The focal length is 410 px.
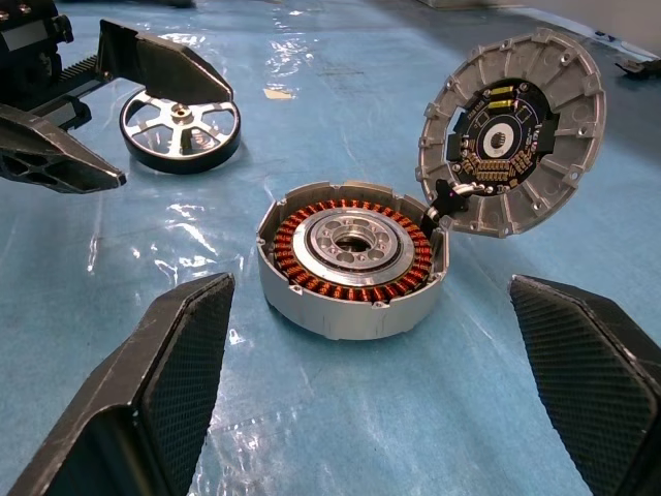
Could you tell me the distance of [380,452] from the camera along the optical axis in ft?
0.507

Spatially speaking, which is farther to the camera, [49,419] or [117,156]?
[117,156]

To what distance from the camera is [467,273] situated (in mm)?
225

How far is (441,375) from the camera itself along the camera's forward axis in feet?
0.588

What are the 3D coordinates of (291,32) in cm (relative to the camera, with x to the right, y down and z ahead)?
(-4.8, -30.2, 55.9)

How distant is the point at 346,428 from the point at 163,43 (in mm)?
191

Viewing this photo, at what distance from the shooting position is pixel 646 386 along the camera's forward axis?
0.203 ft

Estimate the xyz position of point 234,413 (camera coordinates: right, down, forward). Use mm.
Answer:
(-37, 66, 163)

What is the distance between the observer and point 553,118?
0.568 feet

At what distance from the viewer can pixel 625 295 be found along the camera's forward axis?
0.221 m

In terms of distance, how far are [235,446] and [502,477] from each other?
0.100 meters

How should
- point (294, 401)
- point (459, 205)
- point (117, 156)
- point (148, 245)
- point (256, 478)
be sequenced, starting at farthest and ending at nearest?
point (117, 156) → point (148, 245) → point (459, 205) → point (294, 401) → point (256, 478)

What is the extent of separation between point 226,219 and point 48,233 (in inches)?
4.07

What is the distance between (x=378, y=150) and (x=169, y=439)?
0.947 ft

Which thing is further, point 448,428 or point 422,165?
point 422,165

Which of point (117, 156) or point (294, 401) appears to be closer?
point (294, 401)

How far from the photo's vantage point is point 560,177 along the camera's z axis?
0.170 metres

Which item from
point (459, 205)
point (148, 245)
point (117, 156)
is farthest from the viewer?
point (117, 156)

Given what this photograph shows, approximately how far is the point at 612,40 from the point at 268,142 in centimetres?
57.9

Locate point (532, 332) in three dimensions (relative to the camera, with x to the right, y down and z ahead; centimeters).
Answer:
(4.8, 1.9, 9.4)

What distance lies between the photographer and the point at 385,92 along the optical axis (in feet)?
1.363

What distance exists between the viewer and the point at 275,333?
0.192m

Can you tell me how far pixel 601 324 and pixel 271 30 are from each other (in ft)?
1.964
